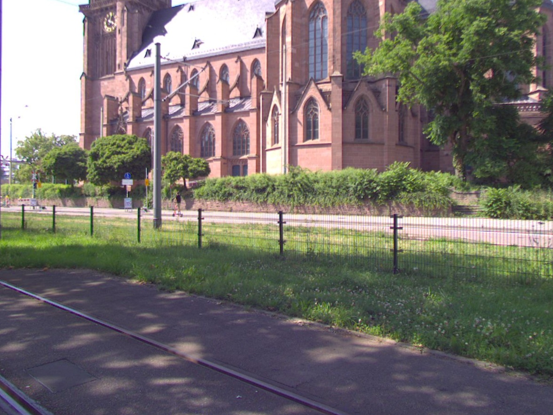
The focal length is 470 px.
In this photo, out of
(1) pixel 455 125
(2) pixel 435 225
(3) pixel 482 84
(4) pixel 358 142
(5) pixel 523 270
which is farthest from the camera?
(4) pixel 358 142

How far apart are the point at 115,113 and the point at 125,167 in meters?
24.5

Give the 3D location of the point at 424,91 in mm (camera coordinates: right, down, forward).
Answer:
(10151, -7793, 32747)

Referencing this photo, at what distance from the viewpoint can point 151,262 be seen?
9.84 m

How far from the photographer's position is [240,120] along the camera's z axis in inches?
2300

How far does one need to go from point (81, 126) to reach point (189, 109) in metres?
26.3

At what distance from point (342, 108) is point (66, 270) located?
116 feet

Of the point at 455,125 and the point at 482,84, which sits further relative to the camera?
the point at 455,125

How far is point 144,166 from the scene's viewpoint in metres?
49.4

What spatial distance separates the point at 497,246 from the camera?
14.6 m

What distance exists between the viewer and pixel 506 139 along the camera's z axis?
115 feet

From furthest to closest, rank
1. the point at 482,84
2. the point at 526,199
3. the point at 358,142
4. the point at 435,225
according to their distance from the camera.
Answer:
the point at 358,142
the point at 482,84
the point at 526,199
the point at 435,225

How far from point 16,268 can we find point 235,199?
102ft

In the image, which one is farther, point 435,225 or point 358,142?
point 358,142

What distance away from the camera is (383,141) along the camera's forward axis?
42378 mm

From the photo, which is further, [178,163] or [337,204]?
[178,163]

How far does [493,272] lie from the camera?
849 centimetres

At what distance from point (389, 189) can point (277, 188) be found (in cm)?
944

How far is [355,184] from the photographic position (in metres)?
33.1

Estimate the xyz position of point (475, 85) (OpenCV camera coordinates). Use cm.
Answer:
(1279, -769, 3090)

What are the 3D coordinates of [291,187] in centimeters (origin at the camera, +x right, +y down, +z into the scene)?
(114, -154, 3682)

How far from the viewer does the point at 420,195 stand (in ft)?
102

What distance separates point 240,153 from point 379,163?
21.5m
